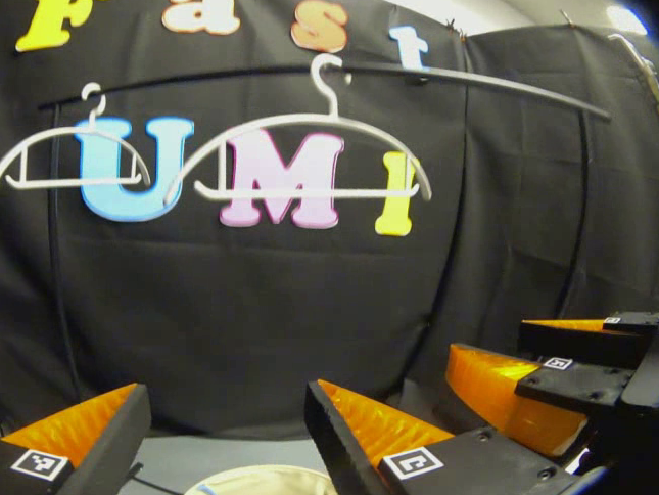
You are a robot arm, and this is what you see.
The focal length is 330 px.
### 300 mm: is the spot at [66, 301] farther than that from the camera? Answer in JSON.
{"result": true}

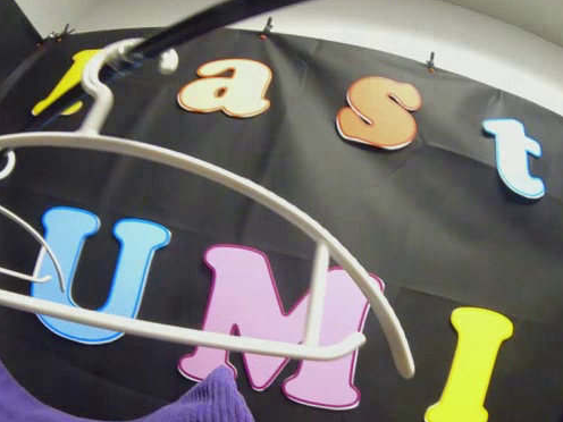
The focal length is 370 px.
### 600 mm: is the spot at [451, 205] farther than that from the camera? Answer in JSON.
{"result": true}

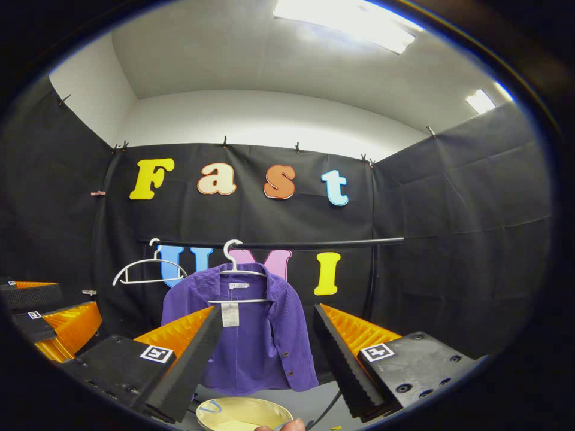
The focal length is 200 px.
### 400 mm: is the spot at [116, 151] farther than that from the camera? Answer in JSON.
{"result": true}

